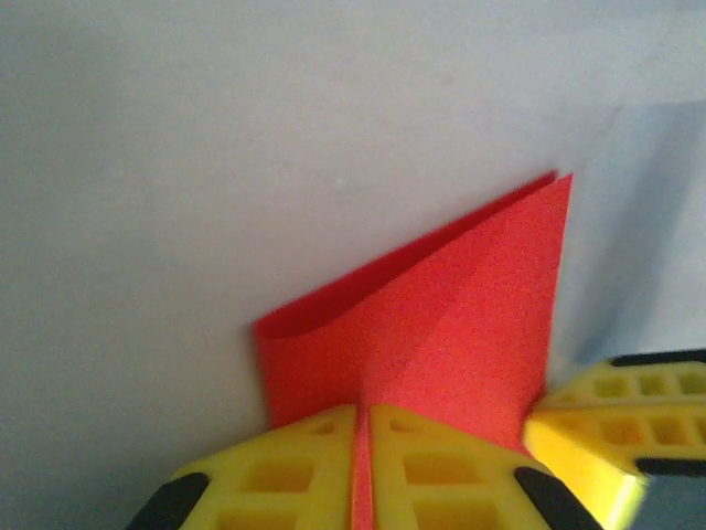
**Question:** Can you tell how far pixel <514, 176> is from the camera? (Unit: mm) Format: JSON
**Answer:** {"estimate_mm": 108}

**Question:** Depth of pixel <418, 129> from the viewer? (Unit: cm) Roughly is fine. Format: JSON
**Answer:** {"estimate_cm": 8}

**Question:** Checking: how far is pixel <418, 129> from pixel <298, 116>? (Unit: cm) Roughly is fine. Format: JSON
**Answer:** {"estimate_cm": 3}

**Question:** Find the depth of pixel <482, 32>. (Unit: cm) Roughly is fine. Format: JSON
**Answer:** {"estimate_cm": 9}

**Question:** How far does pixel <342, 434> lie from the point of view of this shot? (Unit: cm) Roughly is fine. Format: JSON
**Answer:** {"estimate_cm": 8}

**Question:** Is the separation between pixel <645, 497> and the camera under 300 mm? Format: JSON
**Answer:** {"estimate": true}

